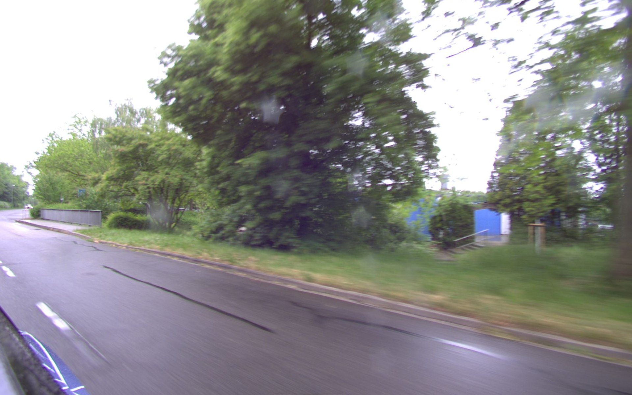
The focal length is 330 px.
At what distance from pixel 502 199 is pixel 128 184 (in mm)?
22347

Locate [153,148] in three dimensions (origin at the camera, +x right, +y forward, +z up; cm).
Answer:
(-753, 1574, 224)

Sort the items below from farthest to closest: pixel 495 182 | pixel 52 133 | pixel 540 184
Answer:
1. pixel 52 133
2. pixel 495 182
3. pixel 540 184

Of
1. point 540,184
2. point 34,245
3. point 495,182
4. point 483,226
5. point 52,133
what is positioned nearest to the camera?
point 34,245

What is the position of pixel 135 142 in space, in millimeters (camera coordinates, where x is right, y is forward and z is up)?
(-8419, 15783, 2533)

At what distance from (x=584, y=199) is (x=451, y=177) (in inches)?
294

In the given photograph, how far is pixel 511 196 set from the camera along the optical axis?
21.9 metres

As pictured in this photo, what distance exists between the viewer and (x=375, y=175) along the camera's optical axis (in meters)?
13.4

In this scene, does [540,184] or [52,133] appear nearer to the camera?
[540,184]

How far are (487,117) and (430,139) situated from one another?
2149mm

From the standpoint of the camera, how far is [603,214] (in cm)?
1941

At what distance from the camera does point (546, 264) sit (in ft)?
21.5

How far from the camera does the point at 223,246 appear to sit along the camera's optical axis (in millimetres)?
10583

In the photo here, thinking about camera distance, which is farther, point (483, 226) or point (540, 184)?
point (483, 226)

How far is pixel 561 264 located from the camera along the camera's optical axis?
6.31 meters

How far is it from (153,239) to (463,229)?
19727mm

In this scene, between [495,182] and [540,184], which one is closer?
[540,184]

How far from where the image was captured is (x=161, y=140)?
54.9 feet

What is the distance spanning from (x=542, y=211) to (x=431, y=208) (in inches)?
223

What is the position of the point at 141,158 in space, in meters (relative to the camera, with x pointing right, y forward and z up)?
(-9.24, 17.91, 2.02)

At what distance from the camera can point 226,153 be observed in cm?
1287

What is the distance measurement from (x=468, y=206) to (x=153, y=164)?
66.7 feet

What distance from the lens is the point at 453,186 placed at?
67.6 ft
